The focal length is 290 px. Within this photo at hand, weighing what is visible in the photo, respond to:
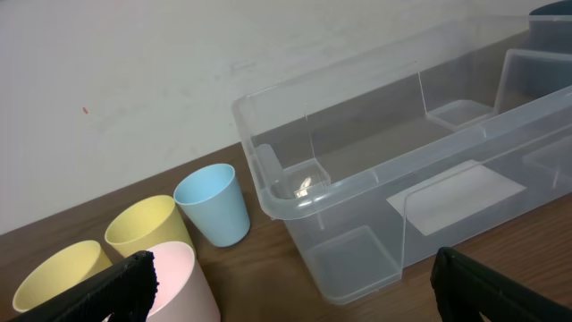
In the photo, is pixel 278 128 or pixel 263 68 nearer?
pixel 278 128

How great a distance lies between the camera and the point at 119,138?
55.7 centimetres

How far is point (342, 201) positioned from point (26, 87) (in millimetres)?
587

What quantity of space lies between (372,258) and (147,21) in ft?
1.672

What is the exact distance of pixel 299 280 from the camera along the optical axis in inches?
11.58

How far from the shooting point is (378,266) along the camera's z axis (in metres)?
0.248

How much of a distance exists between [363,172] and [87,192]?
608mm

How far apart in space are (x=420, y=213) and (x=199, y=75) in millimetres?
464

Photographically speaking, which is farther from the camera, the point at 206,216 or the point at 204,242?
the point at 204,242

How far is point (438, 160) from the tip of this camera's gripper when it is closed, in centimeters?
14.3

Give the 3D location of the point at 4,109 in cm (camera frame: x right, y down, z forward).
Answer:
(-48.7, -8.9, 49.2)

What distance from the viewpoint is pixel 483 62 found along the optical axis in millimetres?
428

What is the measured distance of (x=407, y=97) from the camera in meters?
0.472

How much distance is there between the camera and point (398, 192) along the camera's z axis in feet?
0.674

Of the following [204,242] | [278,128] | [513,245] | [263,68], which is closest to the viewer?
[513,245]

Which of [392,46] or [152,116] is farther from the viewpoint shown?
[152,116]

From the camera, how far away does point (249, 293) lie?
298mm

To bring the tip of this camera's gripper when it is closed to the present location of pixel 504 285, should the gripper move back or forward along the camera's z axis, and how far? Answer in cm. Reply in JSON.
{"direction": "back", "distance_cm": 3.1}

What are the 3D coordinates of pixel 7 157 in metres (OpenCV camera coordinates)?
(-0.511, -0.007, 0.524)

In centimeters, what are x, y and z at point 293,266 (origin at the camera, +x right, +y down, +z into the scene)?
(0.6, 11.3, 31.0)

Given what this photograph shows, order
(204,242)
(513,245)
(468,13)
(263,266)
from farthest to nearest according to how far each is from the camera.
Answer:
(468,13)
(204,242)
(263,266)
(513,245)

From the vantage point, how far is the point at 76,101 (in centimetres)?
51.3

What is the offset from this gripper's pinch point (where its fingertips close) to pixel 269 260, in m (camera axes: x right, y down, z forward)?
(-0.020, 0.078, 0.232)

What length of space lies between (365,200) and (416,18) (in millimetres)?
566

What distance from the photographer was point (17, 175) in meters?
0.539

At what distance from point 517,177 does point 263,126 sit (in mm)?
305

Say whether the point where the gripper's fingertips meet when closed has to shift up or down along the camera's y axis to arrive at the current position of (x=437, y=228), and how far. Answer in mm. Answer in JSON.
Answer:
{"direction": "down", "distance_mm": 25}
